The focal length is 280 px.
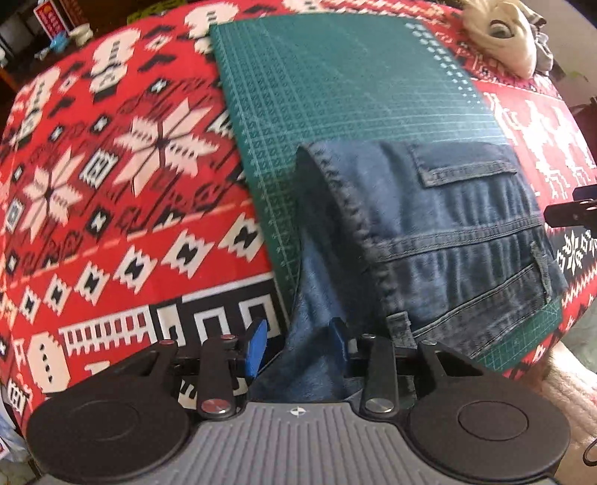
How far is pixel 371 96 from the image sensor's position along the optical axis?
0.225 metres

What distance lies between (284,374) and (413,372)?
86 millimetres

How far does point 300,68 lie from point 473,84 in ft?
0.744

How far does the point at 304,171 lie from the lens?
18.2cm

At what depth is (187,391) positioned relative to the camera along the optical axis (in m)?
0.170

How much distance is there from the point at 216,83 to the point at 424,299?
0.253 meters

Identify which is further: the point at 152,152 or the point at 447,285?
the point at 152,152

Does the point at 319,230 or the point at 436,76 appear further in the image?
the point at 436,76

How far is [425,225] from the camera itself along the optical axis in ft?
0.561

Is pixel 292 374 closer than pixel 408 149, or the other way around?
pixel 292 374

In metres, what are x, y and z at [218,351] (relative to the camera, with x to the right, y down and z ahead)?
(-0.027, 0.031, 0.089)

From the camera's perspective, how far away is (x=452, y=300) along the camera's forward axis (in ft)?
0.574

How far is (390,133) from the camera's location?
0.719 feet

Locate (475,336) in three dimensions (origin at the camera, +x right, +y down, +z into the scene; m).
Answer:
(0.133, 0.058, 0.172)

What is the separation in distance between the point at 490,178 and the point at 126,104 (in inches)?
13.49

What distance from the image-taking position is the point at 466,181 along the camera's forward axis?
0.185m

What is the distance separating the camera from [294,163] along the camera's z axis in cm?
20.4

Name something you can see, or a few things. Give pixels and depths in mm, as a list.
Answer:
- mat [335,82]: 224 mm
